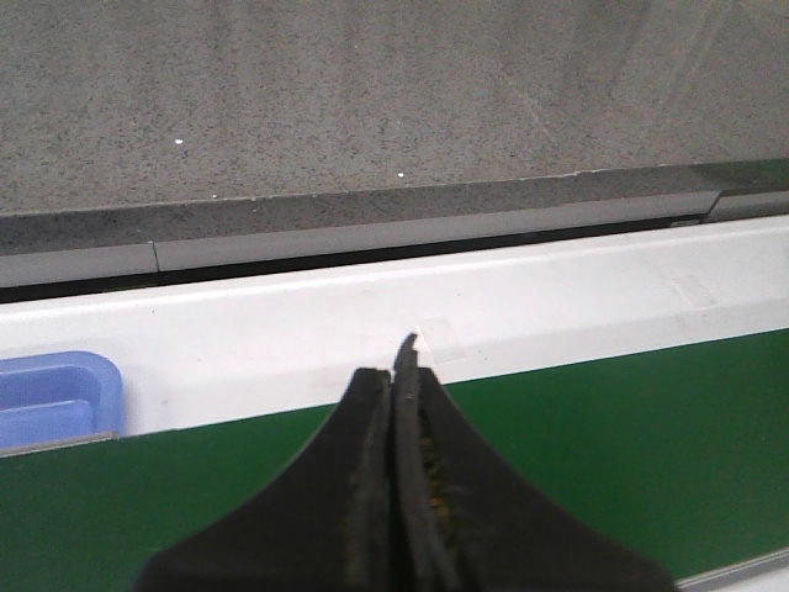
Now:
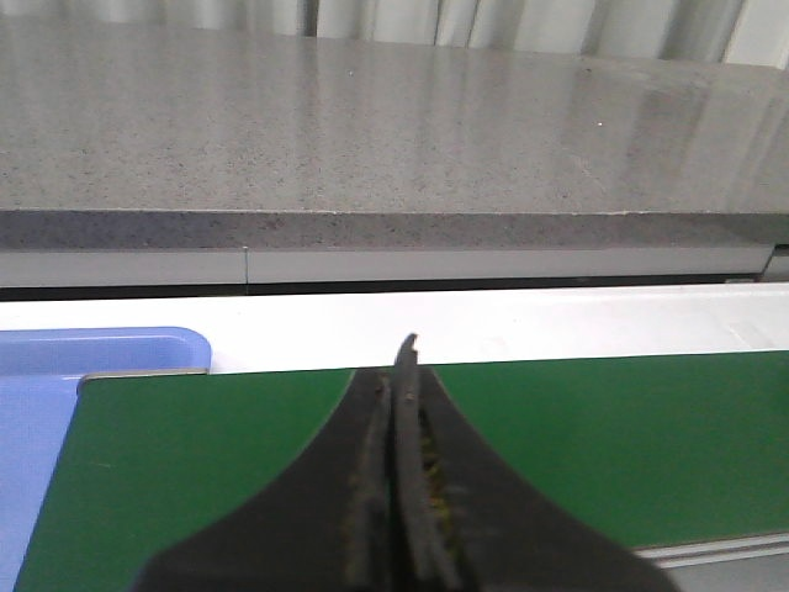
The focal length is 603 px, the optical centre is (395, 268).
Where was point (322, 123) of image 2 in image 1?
[231, 59]
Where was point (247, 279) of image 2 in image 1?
[156, 268]
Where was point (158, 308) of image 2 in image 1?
[56, 316]
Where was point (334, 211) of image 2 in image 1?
[253, 197]
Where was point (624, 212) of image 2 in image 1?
[575, 173]
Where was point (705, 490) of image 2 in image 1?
[655, 526]
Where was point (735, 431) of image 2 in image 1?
[684, 448]
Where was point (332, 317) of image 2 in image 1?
[260, 310]
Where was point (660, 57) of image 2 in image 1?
out of view
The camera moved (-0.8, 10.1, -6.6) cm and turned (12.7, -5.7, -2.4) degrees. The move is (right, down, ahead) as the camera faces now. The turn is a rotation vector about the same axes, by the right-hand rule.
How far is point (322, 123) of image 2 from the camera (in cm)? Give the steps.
In image 1: (231, 59)
Lens distortion: small
With the camera's turn undone = (231, 59) rotated by (-12.7, 5.7, 2.4) degrees = (306, 198)
Parallax in y = 198 - 123 = 75 px
Pixels from centre = 198 - 268 = -70 px
Depth = (focal length * move down - pixels from centre * move ahead) / parallax = (603 * 10.1 - (-70) * (-6.6)) / 75 = (6090.3 - 462) / 75 = 5628.3 / 75 = 75.0 cm
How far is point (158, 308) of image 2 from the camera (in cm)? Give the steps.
In image 1: (56, 316)
Lens distortion: small
With the camera's turn undone = (56, 316) rotated by (-12.7, 5.7, 2.4) degrees = (115, 436)
Parallax in y = 436 - 308 = 128 px
Pixels from centre = 436 - 268 = 168 px
Depth = (focal length * move down - pixels from centre * move ahead) / parallax = (603 * 10.1 - 168 * (-6.6)) / 128 = (6090.3 - (-1108.8)) / 128 = 7199.1 / 128 = 56.2 cm
